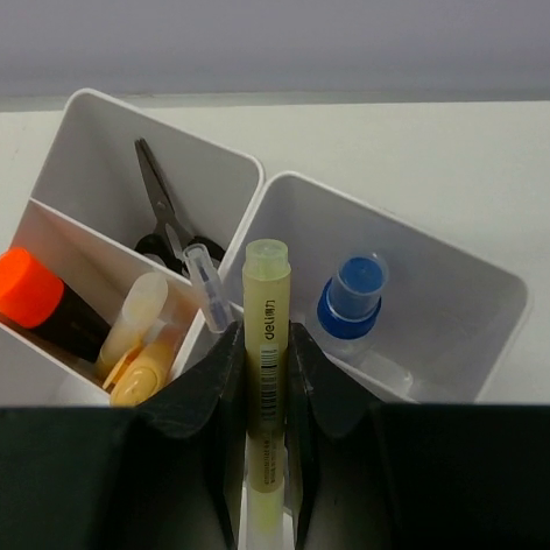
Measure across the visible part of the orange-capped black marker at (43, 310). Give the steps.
Physical size ≈ 2.6 cm
Opposite edges: (30, 330), (63, 282)
Size in pixels = √((63 − 30)² + (330 − 282)²) = 58 px
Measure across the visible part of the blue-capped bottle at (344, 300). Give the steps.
Physical size ≈ 2.2 cm
Opposite edges: (323, 289), (376, 316)
Size in pixels = √((376 − 323)² + (316 − 289)²) = 59 px
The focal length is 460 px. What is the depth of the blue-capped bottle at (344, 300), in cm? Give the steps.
Distance = focal length × physical size / size in pixels = 460 × 2.2 / 59 = 17.2 cm
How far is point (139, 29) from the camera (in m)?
0.340
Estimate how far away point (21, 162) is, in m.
0.352
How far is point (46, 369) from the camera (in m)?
0.254
